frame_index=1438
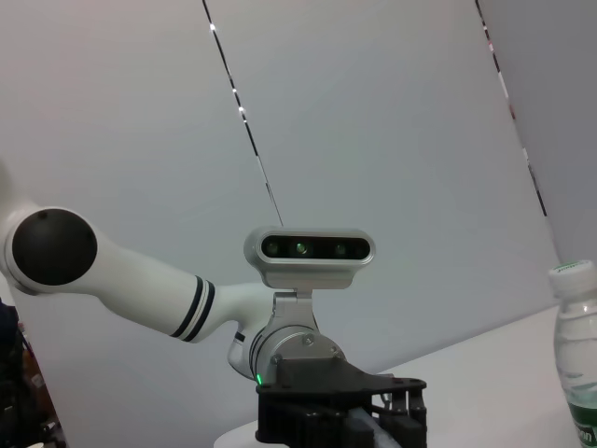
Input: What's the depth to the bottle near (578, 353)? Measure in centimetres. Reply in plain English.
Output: The estimated depth of the bottle near (578, 353) from the camera is 40.0 cm.
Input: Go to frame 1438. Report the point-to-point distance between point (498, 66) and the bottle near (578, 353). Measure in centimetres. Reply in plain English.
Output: The bottle near (578, 353) lies at a distance from point (498, 66) of about 60.1 cm.
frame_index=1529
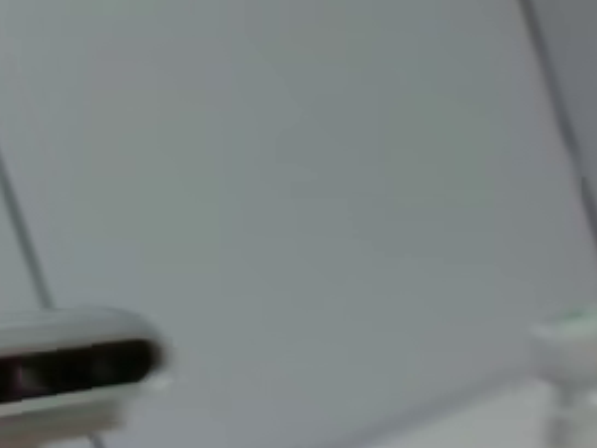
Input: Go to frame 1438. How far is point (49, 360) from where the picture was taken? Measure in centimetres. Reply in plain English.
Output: Measured from the camera, point (49, 360) is 79.4 cm away.
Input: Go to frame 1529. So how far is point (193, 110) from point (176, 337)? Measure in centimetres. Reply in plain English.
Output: Going straight from point (193, 110) to point (176, 337) covers 15.8 cm.
